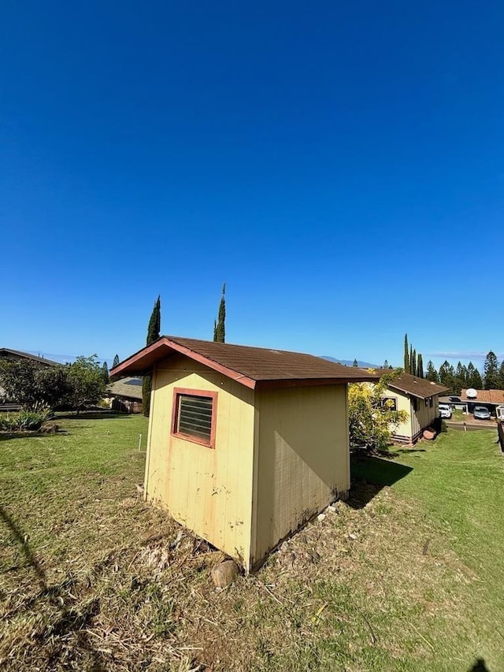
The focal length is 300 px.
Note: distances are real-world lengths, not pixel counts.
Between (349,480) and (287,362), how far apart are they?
370 cm

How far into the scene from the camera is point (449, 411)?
117 feet

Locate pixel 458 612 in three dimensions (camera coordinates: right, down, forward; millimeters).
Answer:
(2851, 3812, 4199)

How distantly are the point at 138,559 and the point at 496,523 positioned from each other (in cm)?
769

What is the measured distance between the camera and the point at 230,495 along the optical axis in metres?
5.05

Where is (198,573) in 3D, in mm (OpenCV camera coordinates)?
(-813, 3585, 4590)

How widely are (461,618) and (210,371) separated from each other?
5040 millimetres

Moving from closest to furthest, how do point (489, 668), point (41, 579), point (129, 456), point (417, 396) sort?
point (489, 668), point (41, 579), point (129, 456), point (417, 396)

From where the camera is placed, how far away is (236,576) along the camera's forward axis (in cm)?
456

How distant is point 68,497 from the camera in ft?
22.9

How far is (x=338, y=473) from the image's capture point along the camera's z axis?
294 inches

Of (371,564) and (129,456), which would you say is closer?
(371,564)

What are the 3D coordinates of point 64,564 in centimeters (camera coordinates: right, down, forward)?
(-284, 345, 461)

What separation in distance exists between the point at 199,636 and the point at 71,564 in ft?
7.76

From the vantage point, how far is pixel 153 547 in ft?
16.7

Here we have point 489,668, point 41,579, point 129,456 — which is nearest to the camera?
point 489,668

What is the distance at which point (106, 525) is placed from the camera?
580cm

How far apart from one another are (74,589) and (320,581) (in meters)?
3.47

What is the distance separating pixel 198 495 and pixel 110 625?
2151 millimetres

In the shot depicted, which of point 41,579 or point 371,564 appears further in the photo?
point 371,564

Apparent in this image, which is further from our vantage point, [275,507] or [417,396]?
[417,396]

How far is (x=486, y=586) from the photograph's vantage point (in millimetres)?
4758

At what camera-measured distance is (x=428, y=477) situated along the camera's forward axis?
10.4 meters
